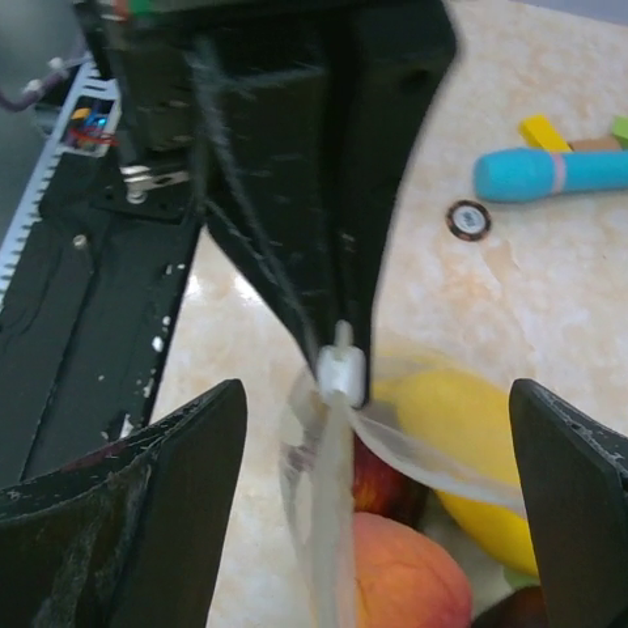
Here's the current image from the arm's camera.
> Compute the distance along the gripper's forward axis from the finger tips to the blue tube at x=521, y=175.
12.2 in
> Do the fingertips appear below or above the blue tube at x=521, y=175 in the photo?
Below
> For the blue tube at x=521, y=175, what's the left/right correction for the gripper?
Right 4.4 in
